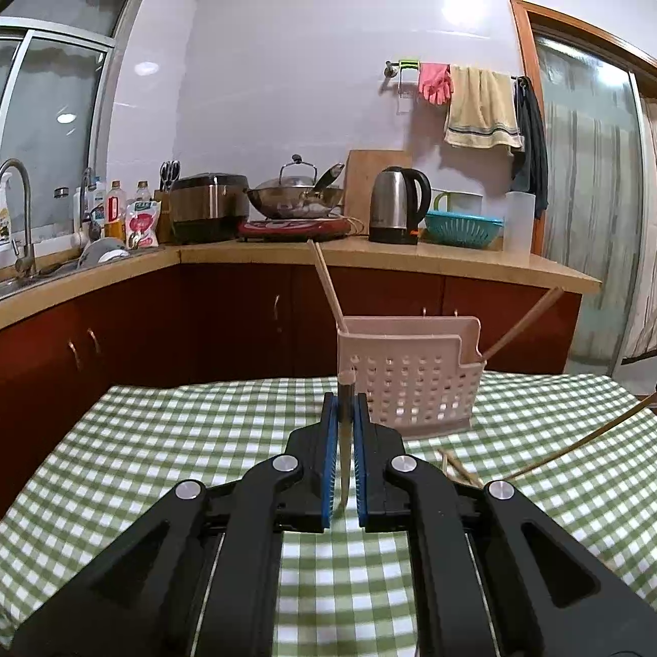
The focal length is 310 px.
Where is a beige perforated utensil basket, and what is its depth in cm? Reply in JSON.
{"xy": [420, 368], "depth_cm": 34.6}
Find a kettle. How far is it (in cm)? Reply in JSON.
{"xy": [397, 215], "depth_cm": 83.6}
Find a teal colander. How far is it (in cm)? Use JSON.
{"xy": [453, 229], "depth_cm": 90.2}
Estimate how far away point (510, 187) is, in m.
0.984
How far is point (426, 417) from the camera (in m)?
0.373
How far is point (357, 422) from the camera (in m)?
0.101
